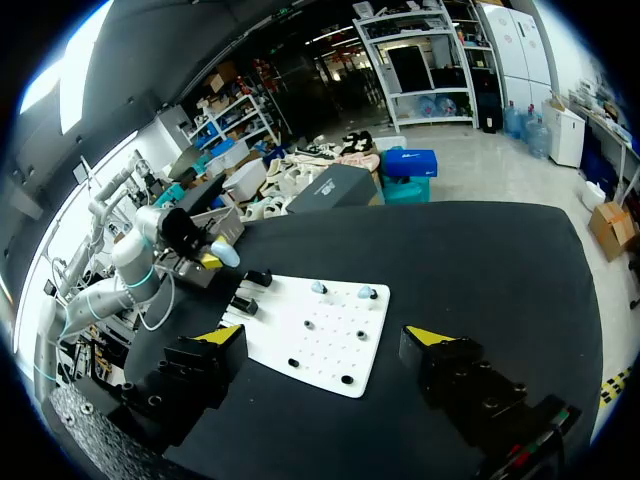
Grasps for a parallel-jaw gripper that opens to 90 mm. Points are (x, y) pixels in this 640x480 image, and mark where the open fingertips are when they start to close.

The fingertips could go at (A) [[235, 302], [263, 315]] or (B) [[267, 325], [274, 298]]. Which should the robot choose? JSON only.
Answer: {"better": "A", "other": "misses"}

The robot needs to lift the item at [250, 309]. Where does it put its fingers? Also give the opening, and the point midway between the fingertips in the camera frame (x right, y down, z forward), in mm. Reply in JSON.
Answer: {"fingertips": [[243, 320], [252, 296]], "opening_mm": 49, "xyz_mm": [-137, 103, 351]}

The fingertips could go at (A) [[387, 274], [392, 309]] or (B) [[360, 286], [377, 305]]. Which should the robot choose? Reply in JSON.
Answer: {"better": "B", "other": "misses"}

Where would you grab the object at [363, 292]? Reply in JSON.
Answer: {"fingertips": [[368, 277], [369, 312]]}

